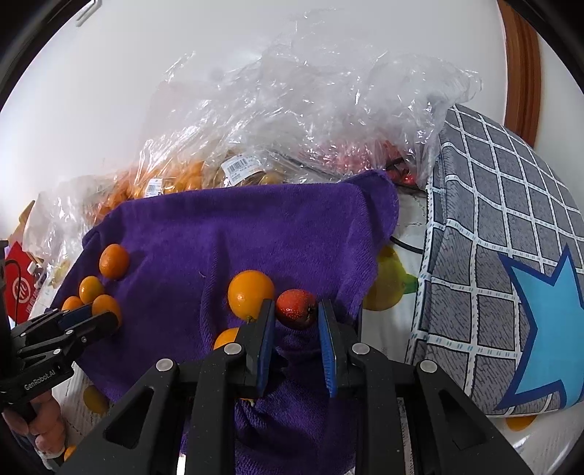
The distance between the lens and the spot at (x=196, y=328) is 14.6 centimeters.
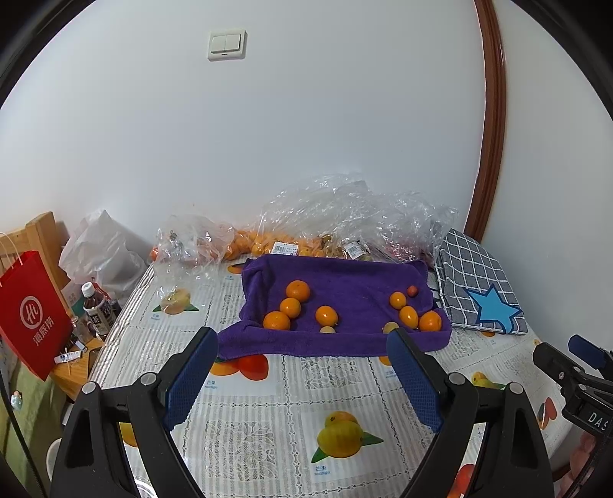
The distance between the lens and the spot at (x=327, y=407) is 25.2 centimeters.
